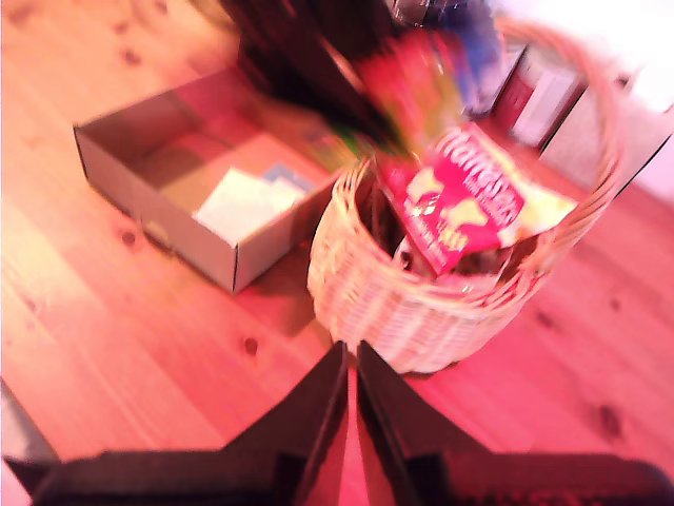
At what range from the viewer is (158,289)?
41.5 cm

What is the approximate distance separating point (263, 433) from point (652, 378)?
1.676ft

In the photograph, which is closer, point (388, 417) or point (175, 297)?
point (388, 417)

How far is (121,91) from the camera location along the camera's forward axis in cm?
57.1

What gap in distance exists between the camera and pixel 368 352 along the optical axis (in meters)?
0.120

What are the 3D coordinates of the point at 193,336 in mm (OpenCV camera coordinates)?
(-125, 67, 395)

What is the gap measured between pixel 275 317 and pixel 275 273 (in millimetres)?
49

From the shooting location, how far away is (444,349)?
0.356m

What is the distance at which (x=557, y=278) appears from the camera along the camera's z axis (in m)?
0.532

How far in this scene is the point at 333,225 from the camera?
0.354 meters

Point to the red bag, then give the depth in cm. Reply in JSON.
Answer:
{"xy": [458, 206], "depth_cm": 36.4}

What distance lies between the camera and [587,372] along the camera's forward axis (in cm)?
46.0

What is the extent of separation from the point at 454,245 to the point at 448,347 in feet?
0.249

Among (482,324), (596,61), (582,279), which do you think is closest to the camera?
(596,61)

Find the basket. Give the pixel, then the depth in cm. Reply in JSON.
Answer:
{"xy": [390, 300], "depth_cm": 32.8}

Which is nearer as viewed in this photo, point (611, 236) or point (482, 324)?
point (482, 324)

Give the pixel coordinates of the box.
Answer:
[159, 179]

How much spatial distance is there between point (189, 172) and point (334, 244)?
237 millimetres

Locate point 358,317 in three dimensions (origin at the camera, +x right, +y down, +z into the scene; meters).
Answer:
(0.011, 0.047, 0.358)

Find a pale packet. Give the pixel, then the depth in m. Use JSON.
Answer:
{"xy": [248, 201], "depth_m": 0.501}

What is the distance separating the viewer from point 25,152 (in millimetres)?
480
